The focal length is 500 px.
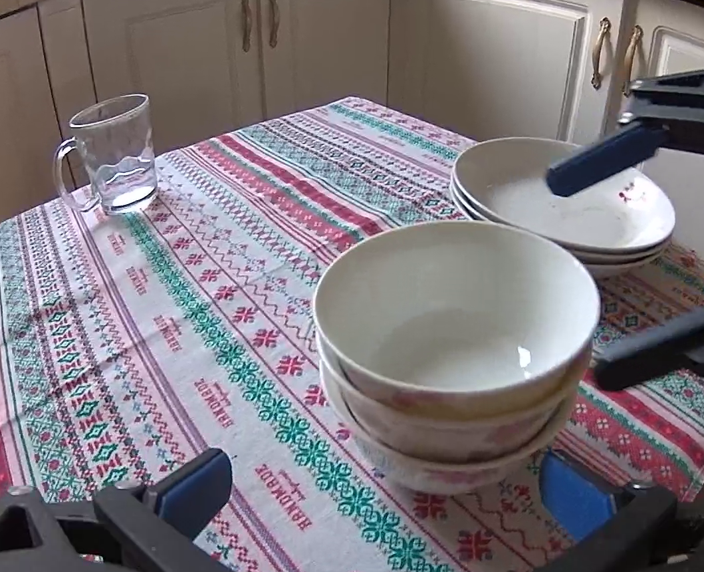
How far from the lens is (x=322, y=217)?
410mm

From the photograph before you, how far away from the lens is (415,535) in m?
0.195

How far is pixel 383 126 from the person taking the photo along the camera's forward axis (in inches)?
22.94

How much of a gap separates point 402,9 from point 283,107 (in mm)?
401

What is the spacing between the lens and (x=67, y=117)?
0.831m

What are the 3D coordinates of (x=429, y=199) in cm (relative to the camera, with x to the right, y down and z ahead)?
(6.7, -7.7, 42.8)

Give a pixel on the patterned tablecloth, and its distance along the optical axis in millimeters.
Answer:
(139, 315), 319 millimeters

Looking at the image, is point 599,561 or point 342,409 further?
point 342,409

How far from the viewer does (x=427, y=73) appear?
117.2 centimetres

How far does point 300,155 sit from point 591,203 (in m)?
0.297

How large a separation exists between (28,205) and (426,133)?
0.807m

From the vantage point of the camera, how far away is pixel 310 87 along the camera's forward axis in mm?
1163

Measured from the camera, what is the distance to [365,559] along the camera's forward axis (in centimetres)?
18.7

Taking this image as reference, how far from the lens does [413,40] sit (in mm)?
1155

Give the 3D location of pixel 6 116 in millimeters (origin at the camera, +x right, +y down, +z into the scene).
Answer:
(-664, -343, 740)

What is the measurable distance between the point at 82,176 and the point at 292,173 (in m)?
0.678

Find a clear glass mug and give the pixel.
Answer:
(114, 156)

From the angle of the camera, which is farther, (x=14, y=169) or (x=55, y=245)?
(x=14, y=169)

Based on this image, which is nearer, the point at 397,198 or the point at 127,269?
the point at 127,269
